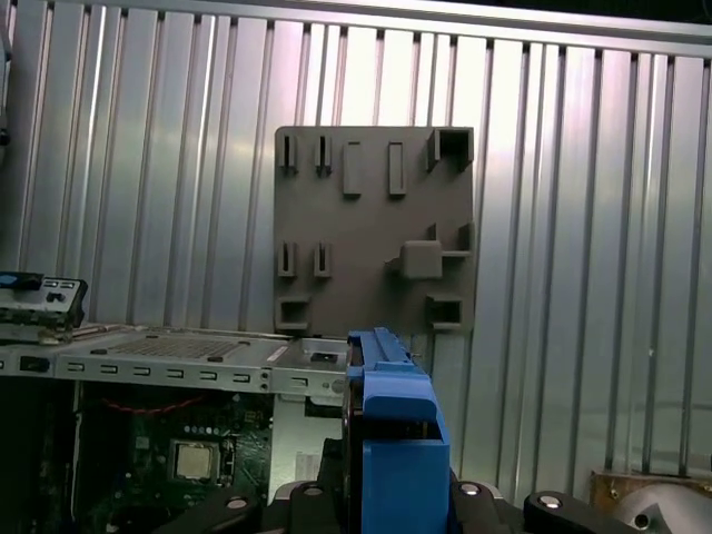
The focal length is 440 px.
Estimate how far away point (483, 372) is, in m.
0.463
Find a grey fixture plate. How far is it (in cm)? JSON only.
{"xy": [374, 230], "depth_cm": 45.7}
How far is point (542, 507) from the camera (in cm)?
10.1
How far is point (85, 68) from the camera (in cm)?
46.6
